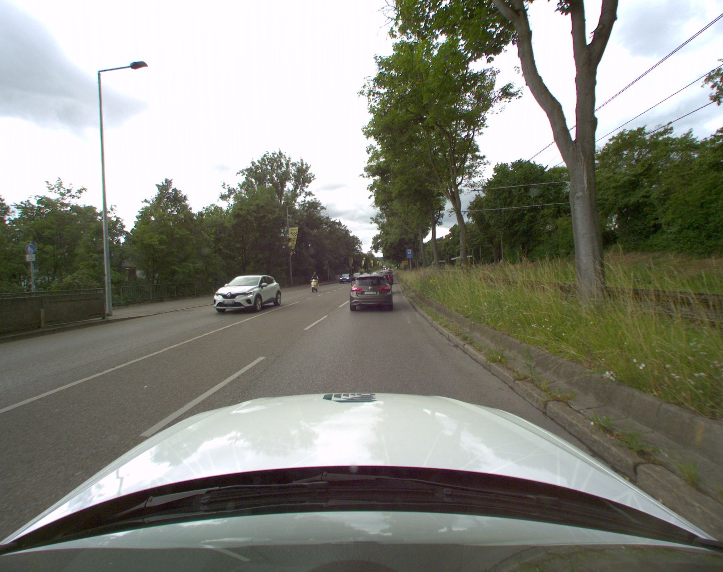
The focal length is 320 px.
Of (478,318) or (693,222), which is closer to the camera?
(478,318)

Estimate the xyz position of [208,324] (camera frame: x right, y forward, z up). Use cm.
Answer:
(-475, 970, -118)

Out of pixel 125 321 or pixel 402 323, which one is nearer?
pixel 402 323

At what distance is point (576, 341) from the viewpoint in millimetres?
4231

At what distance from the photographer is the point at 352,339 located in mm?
7442

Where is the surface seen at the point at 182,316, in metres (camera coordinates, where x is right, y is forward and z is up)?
(-6.87, 11.97, -1.13)

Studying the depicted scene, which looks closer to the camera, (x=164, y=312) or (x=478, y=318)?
(x=478, y=318)

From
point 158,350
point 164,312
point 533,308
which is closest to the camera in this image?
point 533,308

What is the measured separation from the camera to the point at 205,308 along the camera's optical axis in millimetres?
14645

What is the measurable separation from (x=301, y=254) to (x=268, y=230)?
880cm

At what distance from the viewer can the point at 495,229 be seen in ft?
140

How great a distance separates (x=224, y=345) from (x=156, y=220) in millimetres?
21983

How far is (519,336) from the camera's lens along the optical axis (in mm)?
5139

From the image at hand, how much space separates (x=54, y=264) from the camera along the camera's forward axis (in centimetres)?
2191

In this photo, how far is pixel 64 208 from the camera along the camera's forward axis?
19.9 m

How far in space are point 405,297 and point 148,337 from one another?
1386cm

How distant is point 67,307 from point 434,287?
11.9 m

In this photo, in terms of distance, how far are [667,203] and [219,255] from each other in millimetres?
32916

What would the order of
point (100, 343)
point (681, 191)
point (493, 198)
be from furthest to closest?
point (493, 198), point (681, 191), point (100, 343)

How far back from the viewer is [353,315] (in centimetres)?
1186

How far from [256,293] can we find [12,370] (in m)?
8.41

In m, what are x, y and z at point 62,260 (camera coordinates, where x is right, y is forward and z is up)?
(-21.76, 21.99, 1.79)

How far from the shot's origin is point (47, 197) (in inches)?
841
